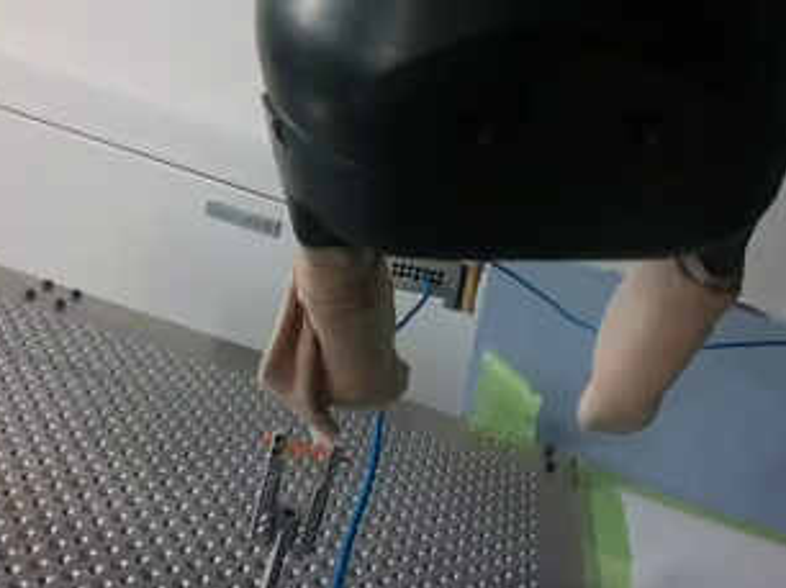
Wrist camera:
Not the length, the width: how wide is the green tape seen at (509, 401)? Looks like 0.070 metres.
